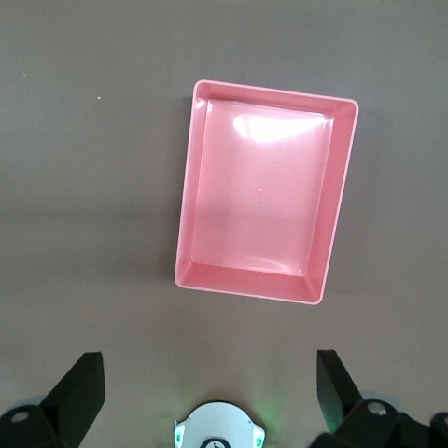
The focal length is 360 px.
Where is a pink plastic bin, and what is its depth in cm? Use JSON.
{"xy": [268, 154], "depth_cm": 63.3}
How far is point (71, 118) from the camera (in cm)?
63.1
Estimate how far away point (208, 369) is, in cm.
73.0
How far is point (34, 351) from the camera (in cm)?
73.6
